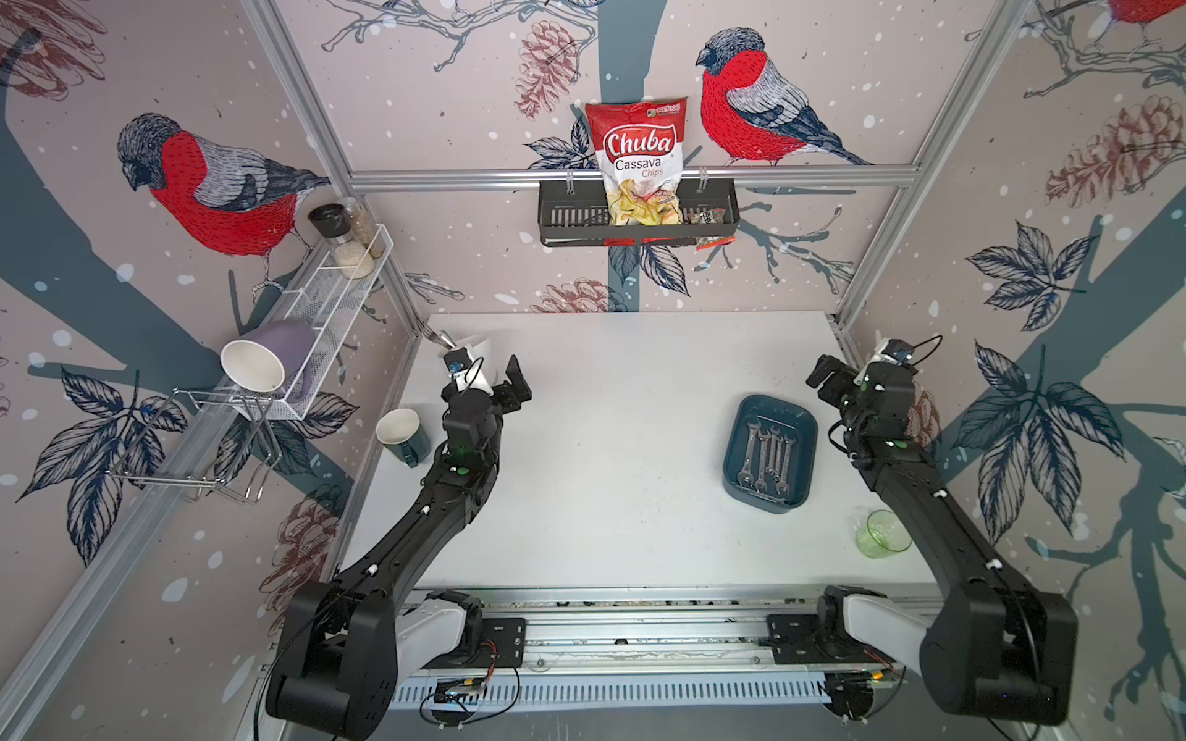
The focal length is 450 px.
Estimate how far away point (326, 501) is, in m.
0.902
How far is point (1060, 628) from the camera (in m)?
0.393
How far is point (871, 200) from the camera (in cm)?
104.9
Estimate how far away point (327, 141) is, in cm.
86.9
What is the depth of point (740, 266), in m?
1.185
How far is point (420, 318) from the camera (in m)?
1.279
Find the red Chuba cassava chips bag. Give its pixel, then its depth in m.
(639, 144), 0.816 m
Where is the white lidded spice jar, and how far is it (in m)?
(354, 259), 0.843 m
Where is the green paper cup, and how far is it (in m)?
(399, 429), 0.934 m
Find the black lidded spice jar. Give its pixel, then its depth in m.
(332, 219), 0.798 m
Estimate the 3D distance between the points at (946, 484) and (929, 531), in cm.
54.5
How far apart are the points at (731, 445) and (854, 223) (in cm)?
62.9
